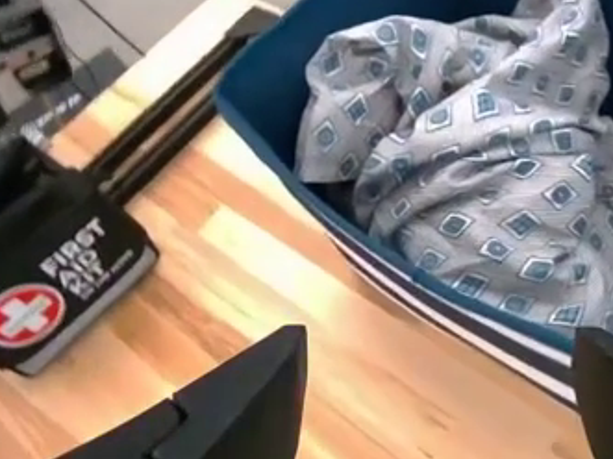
What is the depth value of the black first-aid pouch seen at column 50, row 289? Report lengths in centimeters.

57.5

what depth is the point at column 395, row 456 at
Report lengths in centimeters.

48.3

Check whether the distance from the camera to the crumpled grey patterned cloth seen at column 512, row 171 is below 55 cm.

Yes

How far is the black first-aid pouch seen at column 50, row 289 from the crumpled grey patterned cloth seen at column 512, row 171? Report lengths in centimeters.

42.8

Which one is farther, camera-wise: the point at column 239, row 326 or the point at column 245, row 367?

point at column 239, row 326

Depth of the point at column 21, row 350 from the viewer? Report lengths in centimeters.

59.1

